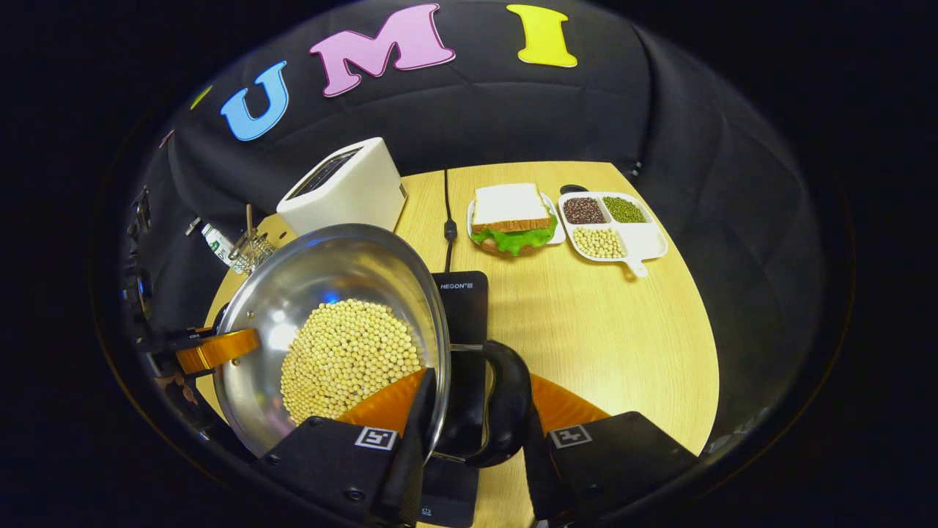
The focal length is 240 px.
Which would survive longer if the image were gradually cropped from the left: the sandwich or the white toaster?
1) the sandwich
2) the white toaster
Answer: 1
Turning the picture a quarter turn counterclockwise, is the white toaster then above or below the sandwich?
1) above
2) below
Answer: 2
